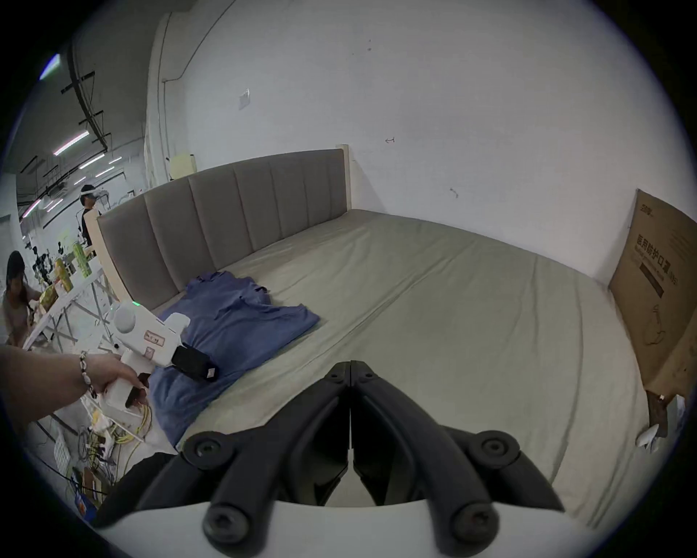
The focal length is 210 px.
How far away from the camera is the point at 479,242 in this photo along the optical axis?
0.739m

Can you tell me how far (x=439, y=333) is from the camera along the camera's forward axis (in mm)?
389

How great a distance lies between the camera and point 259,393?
0.978ft

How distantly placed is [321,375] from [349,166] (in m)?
1.100

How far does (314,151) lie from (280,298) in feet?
2.441

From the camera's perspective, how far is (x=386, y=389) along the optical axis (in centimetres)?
7.8

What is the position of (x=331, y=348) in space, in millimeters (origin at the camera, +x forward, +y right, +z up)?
(379, -33, -131)

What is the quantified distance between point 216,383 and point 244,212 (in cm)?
60.6

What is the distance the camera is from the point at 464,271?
567 millimetres

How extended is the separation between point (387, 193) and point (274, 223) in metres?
0.605

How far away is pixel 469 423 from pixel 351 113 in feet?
4.318

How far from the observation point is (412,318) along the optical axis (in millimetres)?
432

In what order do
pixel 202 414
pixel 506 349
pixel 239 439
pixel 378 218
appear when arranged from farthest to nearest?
1. pixel 378 218
2. pixel 506 349
3. pixel 202 414
4. pixel 239 439

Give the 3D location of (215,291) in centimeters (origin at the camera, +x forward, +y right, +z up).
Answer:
(53.6, -39.8, -3.7)

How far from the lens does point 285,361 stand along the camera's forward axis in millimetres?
355

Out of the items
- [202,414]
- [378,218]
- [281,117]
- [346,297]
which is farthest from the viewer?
[281,117]

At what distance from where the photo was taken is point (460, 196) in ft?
2.636

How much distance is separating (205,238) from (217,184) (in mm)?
190

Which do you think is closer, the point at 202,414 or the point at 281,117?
the point at 202,414

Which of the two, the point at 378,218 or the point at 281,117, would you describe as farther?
the point at 281,117

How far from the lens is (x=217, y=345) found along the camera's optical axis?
0.375 m

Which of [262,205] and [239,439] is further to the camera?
[262,205]

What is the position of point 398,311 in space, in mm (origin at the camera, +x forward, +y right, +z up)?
(451, 111, -73)
